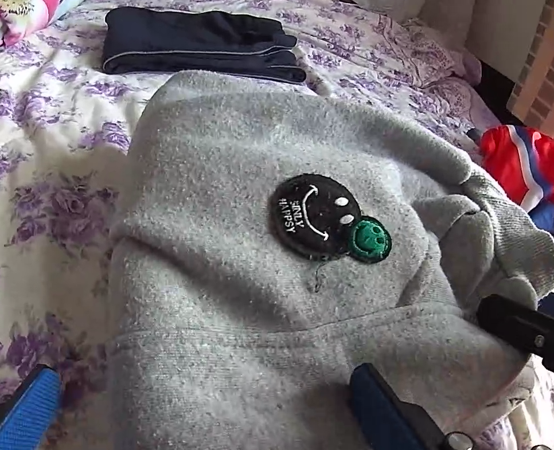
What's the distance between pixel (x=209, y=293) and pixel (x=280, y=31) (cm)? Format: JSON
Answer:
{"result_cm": 49}
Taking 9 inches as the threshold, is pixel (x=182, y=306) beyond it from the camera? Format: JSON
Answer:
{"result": false}
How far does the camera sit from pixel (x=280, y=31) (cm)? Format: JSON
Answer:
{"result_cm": 49}
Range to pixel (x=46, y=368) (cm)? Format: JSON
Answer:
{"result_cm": 9}
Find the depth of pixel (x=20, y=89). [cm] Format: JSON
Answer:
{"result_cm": 27}
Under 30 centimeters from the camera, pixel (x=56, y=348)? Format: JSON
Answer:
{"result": true}
